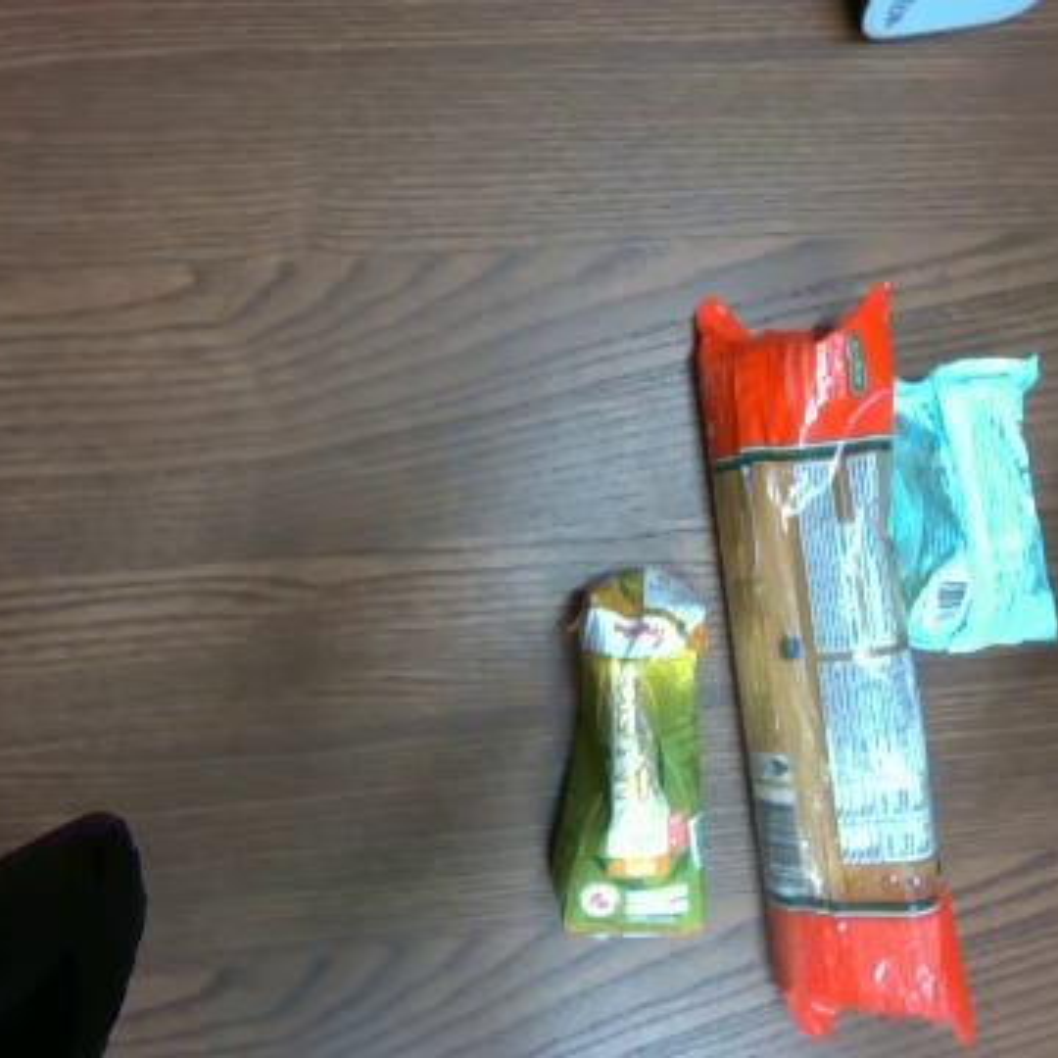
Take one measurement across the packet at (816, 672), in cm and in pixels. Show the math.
Physical size ≈ 6.8 cm
Opposite edges: (740, 681), (909, 661)
Apparent size = √((909 - 740)² + (681 - 661)²) = 170 px
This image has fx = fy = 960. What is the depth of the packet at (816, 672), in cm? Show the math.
Depth = focal length · physical size / apparent size = 960 · 6.8 / 170 = 38.4 cm
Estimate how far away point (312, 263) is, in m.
0.395
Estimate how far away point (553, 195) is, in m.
0.410
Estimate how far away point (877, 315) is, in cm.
38.3
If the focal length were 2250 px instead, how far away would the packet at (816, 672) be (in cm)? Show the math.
Depth = focal length · physical size / apparent size = 2250 · 6.8 / 170 = 90.0 cm
